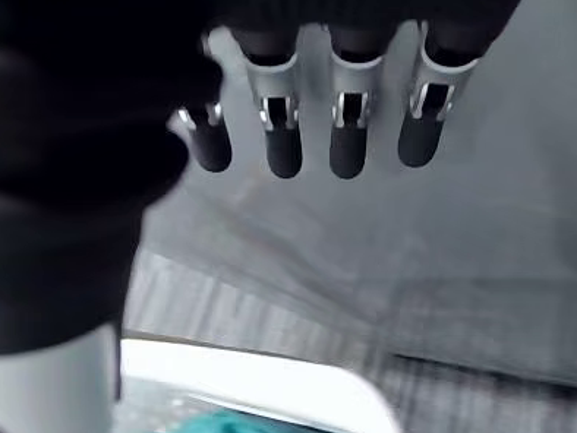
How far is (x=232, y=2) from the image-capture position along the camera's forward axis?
65 mm

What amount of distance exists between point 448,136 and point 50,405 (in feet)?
0.574

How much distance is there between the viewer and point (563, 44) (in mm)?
146

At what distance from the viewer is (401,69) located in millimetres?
172

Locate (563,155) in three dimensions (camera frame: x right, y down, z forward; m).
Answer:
(0.115, -0.026, 0.185)

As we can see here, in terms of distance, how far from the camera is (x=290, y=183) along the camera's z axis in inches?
10.37

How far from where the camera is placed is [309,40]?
0.173 meters

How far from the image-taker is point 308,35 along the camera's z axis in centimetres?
17.2

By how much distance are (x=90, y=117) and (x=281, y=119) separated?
0.374 ft

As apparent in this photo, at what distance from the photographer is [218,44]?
18.9cm

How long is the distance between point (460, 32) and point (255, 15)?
5.4 centimetres

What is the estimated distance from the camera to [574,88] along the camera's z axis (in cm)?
15.8

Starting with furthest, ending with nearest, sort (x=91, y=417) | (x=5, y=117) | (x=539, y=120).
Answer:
1. (x=539, y=120)
2. (x=91, y=417)
3. (x=5, y=117)

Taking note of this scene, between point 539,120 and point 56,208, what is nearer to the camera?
point 56,208

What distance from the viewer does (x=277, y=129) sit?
171mm

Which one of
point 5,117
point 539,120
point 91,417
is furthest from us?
point 539,120

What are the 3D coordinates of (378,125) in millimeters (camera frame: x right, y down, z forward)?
(39, -39, 200)

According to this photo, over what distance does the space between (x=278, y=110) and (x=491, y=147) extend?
95 mm

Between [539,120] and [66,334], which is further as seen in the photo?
[539,120]

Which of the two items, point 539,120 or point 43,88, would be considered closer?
point 43,88

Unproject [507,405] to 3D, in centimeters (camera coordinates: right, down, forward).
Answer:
(29.5, 25.5, 56.7)

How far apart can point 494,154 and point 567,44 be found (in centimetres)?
5.9

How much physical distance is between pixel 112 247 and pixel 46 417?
0.090 ft
